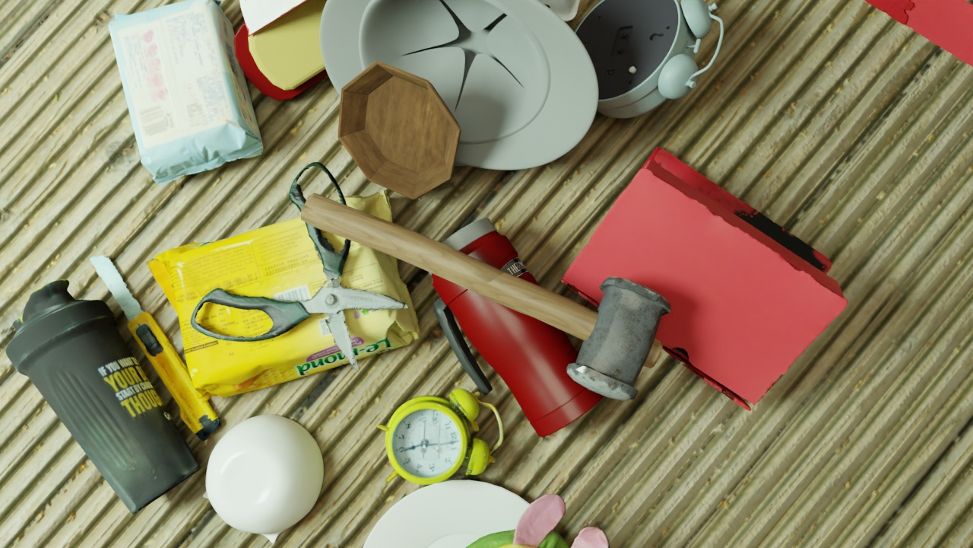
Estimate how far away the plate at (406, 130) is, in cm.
65.9
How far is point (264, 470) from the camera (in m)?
0.645
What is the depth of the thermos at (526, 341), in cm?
66.4
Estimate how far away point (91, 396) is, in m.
0.621
